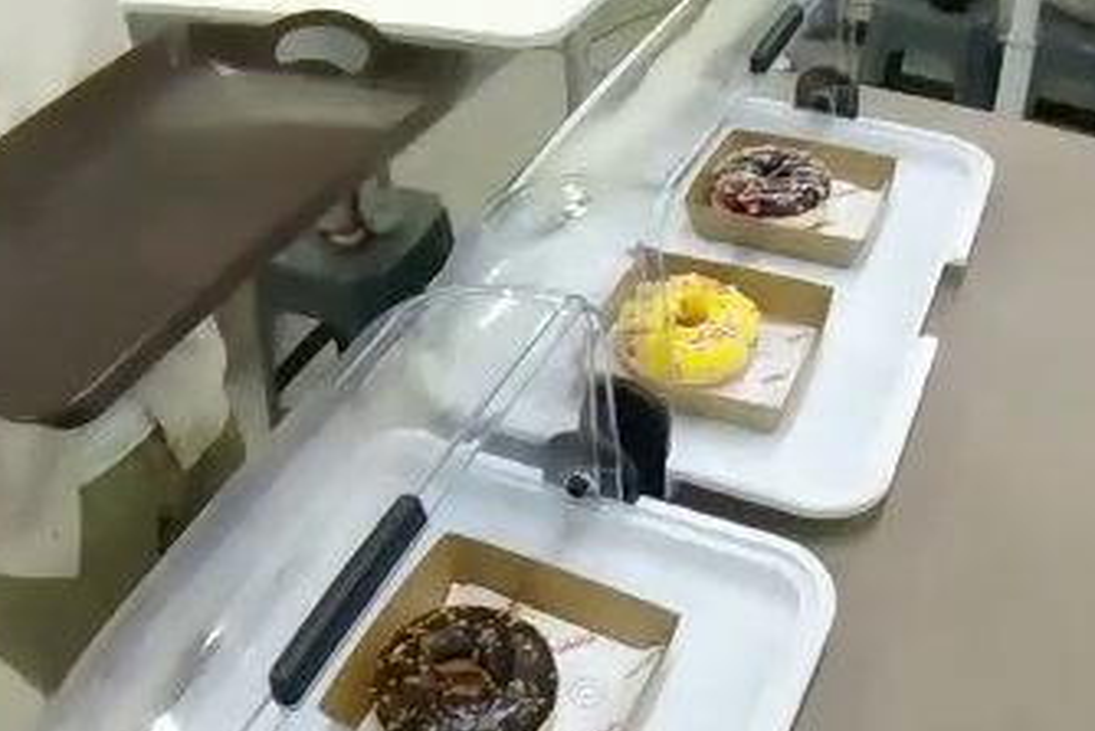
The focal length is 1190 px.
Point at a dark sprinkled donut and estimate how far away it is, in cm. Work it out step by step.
Position in the image: (765, 181)
Edges: (713, 181), (831, 181)
Size in pixels = 831 - 713 = 118 px
Physical size ≈ 9.0 cm
Distance from the camera = focal length × physical size / size in pixels = 1190 × 9.0 / 118 = 90.8 cm
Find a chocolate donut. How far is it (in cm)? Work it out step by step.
Position in the image: (467, 676)
Edges: (375, 688), (555, 688)
Size in pixels = 555 - 375 = 180 px
Physical size ≈ 9.0 cm
Distance from the camera = focal length × physical size / size in pixels = 1190 × 9.0 / 180 = 59.5 cm
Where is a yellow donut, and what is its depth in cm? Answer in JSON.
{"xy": [686, 329], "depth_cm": 78.1}
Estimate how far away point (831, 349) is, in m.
0.791
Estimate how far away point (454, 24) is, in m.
1.218
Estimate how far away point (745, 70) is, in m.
0.677
